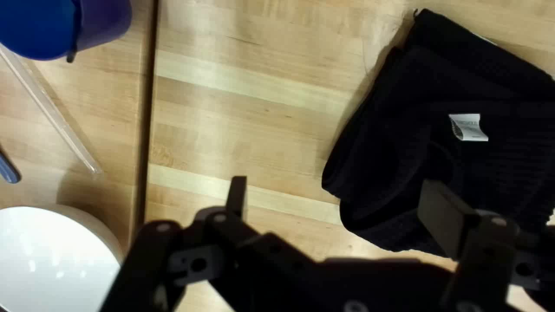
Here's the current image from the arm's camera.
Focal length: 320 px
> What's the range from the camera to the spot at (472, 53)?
about 0.297 meters
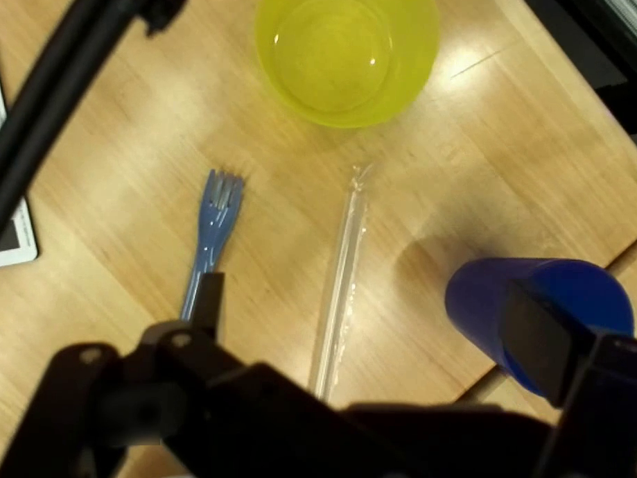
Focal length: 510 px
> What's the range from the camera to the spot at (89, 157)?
about 0.354 meters
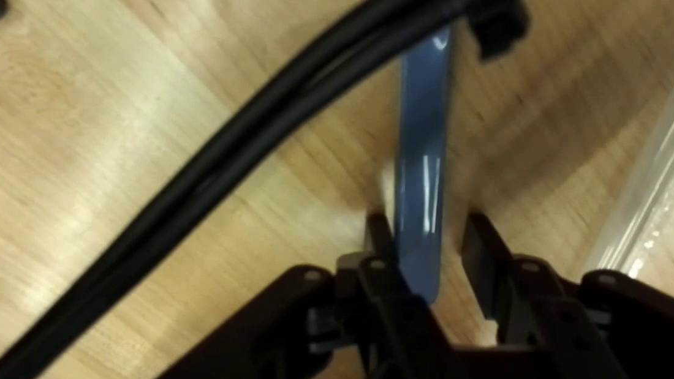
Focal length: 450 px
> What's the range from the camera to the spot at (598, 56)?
about 0.143 meters
